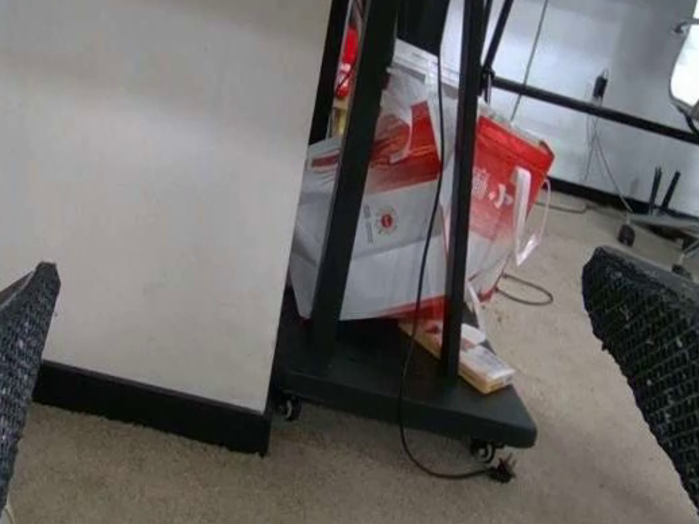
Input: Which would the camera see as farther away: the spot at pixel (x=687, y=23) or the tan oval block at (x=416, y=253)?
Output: no tan oval block in this image
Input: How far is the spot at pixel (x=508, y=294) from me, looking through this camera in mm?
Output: 1710 mm
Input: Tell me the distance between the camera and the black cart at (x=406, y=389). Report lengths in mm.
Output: 979 mm
